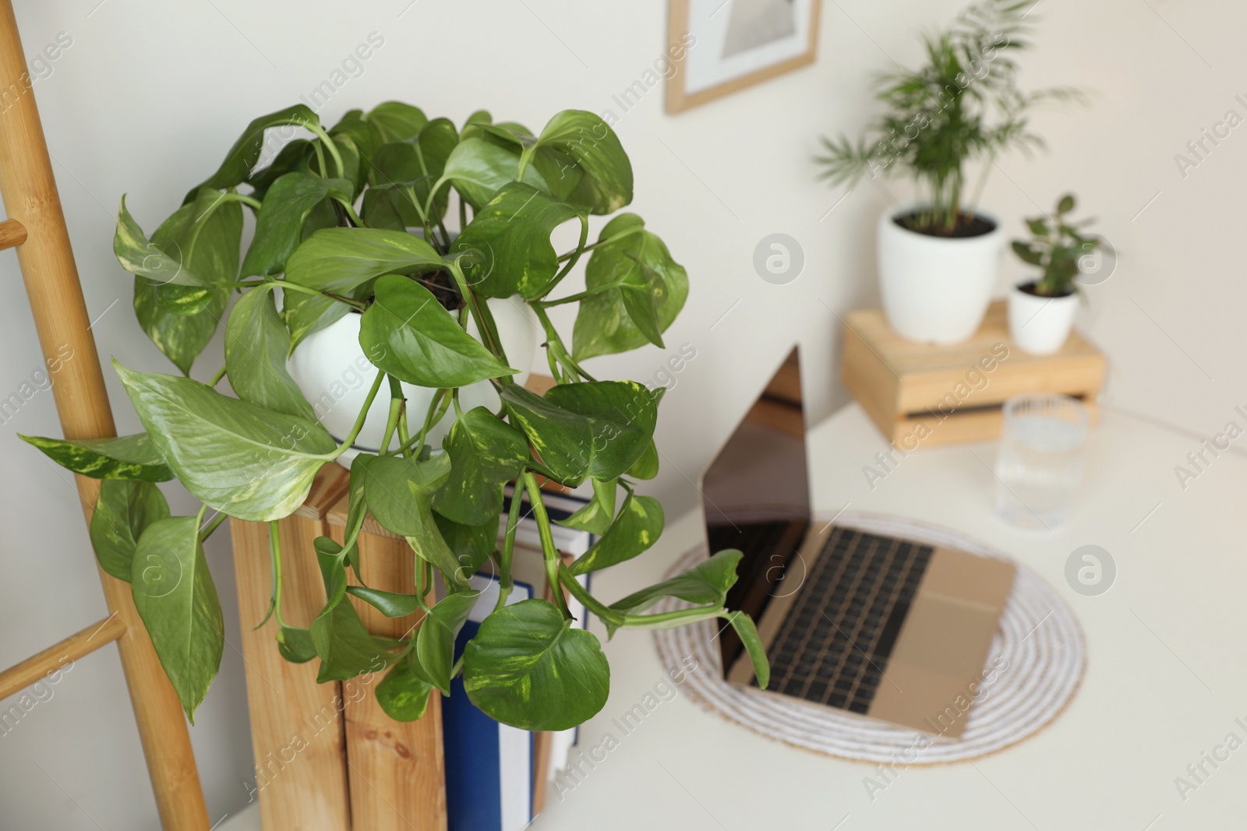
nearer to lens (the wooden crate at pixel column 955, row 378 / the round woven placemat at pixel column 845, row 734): round woven placemat
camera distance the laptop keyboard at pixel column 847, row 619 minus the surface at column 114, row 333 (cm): 32
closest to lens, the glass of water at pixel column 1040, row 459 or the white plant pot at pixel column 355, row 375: white plant pot
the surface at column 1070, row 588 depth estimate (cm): 140
